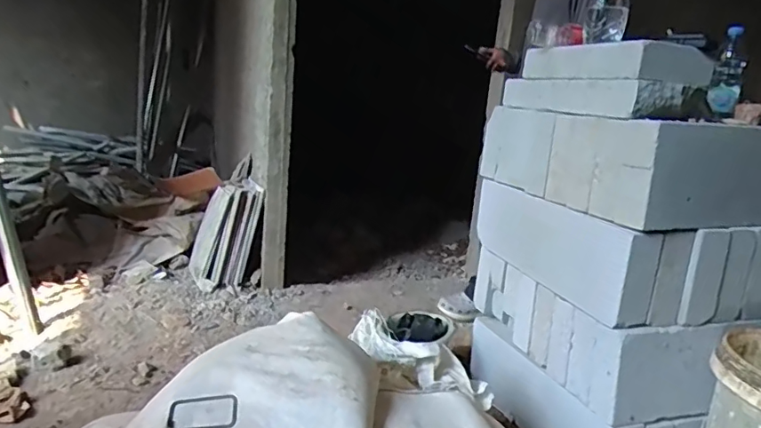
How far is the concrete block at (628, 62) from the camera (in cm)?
114.9
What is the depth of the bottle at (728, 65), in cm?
126.1
